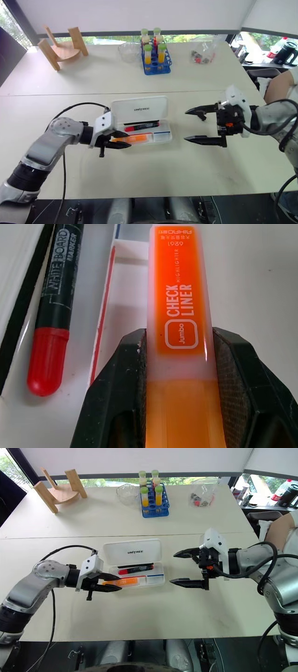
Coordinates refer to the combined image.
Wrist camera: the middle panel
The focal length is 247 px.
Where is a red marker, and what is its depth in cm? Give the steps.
Position in the image: (58, 299)
Edge pixels: (40, 299), (71, 304)
Span in pixels = √((71 − 40)² + (304 − 299)²) = 31 px
True span ≈ 1.7 cm
Depth = focal length × true span / span in pixels = 247 × 1.7 / 31 = 13.5 cm
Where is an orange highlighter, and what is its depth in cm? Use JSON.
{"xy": [177, 310], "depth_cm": 10.0}
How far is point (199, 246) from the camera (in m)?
0.117
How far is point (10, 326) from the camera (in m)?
0.131
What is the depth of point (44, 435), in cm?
12.1
